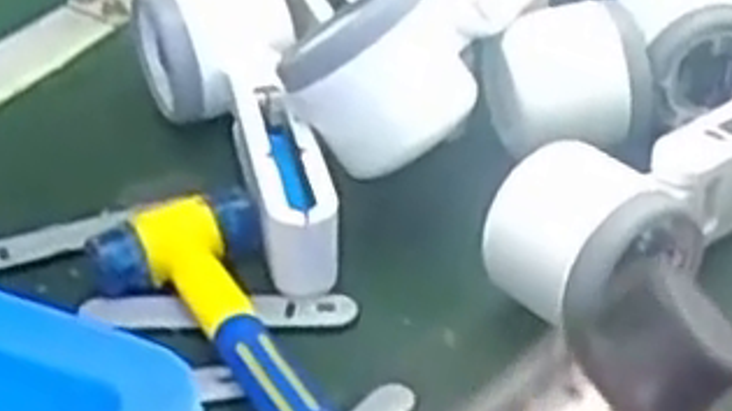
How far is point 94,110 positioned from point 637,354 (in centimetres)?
44.6

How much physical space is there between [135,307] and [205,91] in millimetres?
107

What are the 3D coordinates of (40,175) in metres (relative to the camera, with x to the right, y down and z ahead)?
(-0.127, -0.012, 0.573)

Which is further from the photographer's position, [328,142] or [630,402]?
[328,142]

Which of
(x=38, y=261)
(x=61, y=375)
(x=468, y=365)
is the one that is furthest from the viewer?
(x=38, y=261)

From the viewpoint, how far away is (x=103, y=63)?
2.119ft

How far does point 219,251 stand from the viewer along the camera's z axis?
1.690 ft

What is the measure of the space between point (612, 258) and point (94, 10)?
0.325 m

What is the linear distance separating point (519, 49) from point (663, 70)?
2.31 inches

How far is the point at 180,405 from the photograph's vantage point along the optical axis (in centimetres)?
34.8

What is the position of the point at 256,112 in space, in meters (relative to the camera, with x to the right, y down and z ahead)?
(-0.040, -0.034, 0.531)

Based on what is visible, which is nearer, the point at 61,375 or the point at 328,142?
the point at 61,375

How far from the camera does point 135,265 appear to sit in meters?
0.510

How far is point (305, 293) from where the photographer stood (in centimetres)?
51.2

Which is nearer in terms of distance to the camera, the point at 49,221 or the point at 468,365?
the point at 468,365

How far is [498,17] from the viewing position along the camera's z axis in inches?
21.32

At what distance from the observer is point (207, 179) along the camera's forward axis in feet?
1.892

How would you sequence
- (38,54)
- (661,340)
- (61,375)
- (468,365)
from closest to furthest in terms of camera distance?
(661,340) → (61,375) → (468,365) → (38,54)

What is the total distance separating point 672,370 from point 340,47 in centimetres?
32.8

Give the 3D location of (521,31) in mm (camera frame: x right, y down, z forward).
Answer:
(60, -68, 553)

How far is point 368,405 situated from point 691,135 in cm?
15.1

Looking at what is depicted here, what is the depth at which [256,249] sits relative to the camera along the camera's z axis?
52.2cm

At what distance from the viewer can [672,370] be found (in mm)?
200
